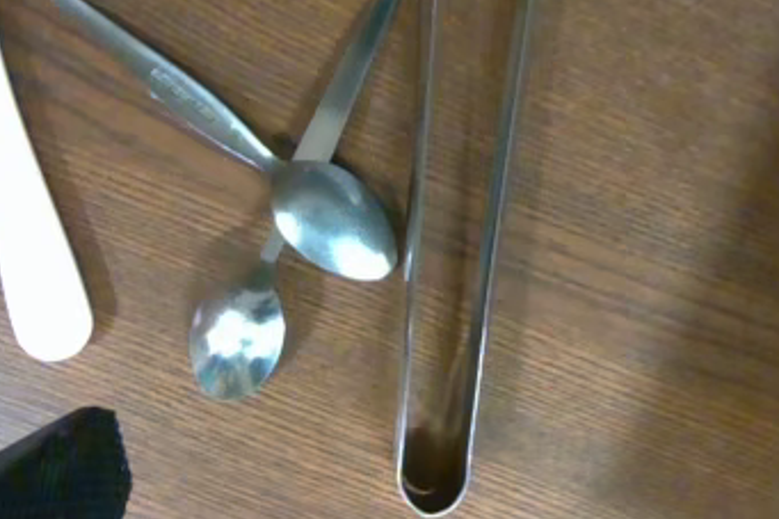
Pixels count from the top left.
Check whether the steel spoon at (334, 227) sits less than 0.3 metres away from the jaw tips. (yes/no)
Yes.
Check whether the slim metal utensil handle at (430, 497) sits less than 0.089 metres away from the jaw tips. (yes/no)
No.
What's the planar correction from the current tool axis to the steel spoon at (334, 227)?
Left 0.044 metres, down 0.040 metres.
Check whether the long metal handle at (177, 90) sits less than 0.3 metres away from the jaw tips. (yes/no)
Yes.
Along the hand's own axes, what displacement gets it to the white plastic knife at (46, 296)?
Left 0.126 metres, down 0.051 metres, forward 0.106 metres.
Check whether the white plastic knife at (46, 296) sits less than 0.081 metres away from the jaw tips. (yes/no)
No.
